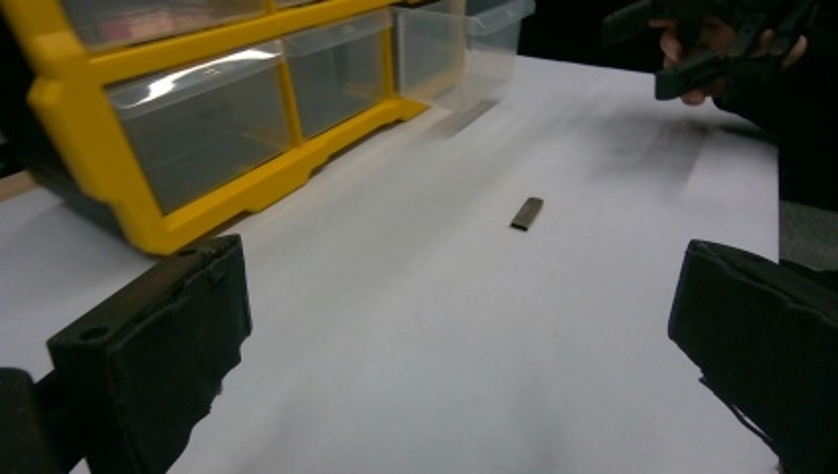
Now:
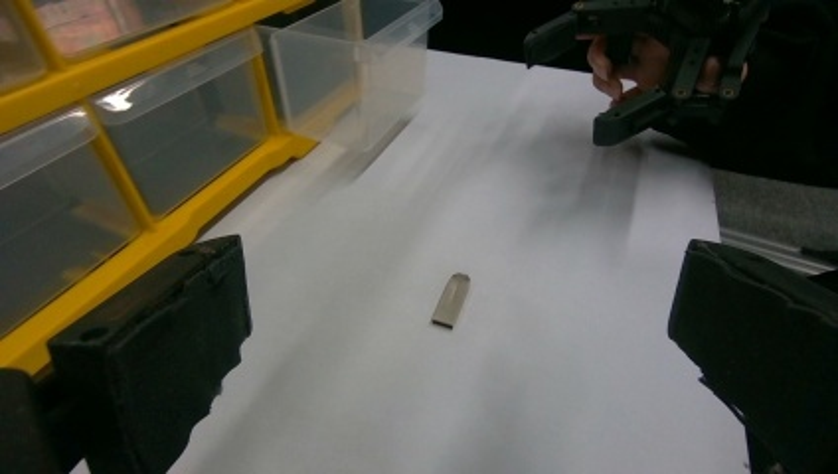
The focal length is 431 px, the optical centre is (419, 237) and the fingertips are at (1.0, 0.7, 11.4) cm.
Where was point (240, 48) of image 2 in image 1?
[377, 20]
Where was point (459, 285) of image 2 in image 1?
[534, 205]
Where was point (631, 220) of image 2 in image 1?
[689, 177]
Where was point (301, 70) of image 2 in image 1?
[419, 42]
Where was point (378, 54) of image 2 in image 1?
[481, 29]
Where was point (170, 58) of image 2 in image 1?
[334, 18]
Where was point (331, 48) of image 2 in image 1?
[445, 22]
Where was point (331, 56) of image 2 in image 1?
[444, 29]
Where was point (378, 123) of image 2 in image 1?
[473, 95]
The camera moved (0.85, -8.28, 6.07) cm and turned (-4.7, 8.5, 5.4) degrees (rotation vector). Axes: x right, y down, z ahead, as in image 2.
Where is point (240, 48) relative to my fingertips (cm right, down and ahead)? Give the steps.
Match in image 1: (377, 20)
Lens distortion: small
With the camera's turn undone = (377, 20) rotated by (4.7, -8.5, -5.4) degrees = (284, -25)
Disparity in y = -25 - 48 = -73 px
Pixels from centre = -25 - 237 = -262 px
Depth = (focal length · move down - pixels from centre · move ahead) / disparity = (431 · (-8.28) - (-262) · 6.07) / (-73) = (-3568.68 - (-1590.34)) / (-73) = -1978.34 / (-73) = 27.1 cm
Right of the camera ≈ -11.4 cm
Down from the camera ≈ -12.0 cm
Offset = (right, down, depth) - fingertips = (-11.4, -12.0, 27.1) - (1.0, 0.7, 11.4) = (-12.4, -12.7, 15.7) cm
Would closing now pinch that exact spot? no
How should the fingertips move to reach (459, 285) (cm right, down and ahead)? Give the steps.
Match in image 1: (534, 205)
Lens distortion: small
With the camera's turn undone = (534, 205) rotated by (4.7, -8.5, -5.4) degrees = (463, 163)
Disparity in y = 163 - 285 = -122 px
Pixels from centre = 163 - 237 = -74 px
Depth = (focal length · move down - pixels from centre · move ahead) / disparity = (431 · (-8.28) - (-74) · 6.07) / (-122) = (-3568.68 - (-449.18)) / (-122) = -3119.5 / (-122) = 25.6 cm
Right of the camera = (x - centre x) · depth / focal length = (459 - 419) · 25.6 / 431 = 2.4 cm
Down from the camera = (y - centre y) · depth / focal length = (285 - 237) · 25.6 / 431 = 2.9 cm
Offset = (right, down, depth) - fingertips = (2.4, 2.9, 25.6) - (1.0, 0.7, 11.4) = (1.4, 2.2, 14.2) cm
Would closing now pinch that exact spot? no
